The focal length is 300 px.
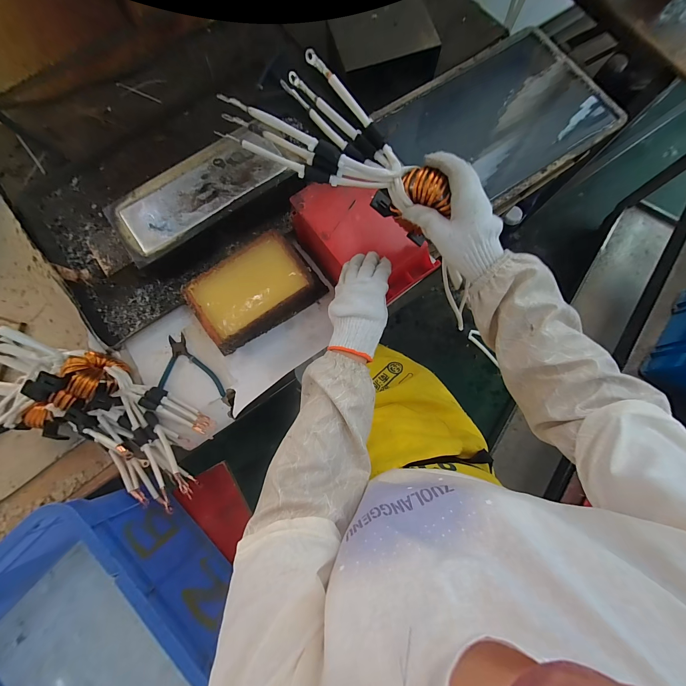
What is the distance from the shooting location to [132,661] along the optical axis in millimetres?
536

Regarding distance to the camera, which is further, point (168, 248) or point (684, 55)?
point (684, 55)

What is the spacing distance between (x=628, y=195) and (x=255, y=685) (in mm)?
2143

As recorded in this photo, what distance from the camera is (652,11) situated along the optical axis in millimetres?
820

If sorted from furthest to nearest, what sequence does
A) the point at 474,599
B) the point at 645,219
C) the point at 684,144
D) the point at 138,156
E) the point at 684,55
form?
the point at 684,144 > the point at 645,219 > the point at 684,55 > the point at 138,156 > the point at 474,599

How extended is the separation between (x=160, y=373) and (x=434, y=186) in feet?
1.814

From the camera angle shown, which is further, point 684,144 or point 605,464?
point 684,144

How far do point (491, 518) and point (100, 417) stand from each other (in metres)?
0.613

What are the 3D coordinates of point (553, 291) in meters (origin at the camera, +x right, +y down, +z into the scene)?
(0.249, -0.061, 0.350)

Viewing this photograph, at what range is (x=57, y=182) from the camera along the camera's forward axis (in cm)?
64.7

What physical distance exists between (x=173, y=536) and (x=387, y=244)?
24.54 inches

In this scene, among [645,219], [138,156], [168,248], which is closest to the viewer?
[168,248]

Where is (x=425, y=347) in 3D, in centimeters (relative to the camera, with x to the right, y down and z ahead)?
(39.5, 2.4, 141.5)

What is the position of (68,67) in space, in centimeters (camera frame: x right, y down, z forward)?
(-64.0, -64.2, 69.3)

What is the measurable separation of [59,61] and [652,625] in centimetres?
125.2

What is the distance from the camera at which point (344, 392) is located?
1.176ft

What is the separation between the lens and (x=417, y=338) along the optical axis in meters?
1.416

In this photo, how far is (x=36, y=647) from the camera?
21.13 inches

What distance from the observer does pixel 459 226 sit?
0.333 metres

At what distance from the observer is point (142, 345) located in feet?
1.875

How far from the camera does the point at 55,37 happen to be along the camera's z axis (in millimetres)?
648

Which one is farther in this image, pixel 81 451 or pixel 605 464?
pixel 81 451

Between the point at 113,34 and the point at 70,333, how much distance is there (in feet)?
2.294
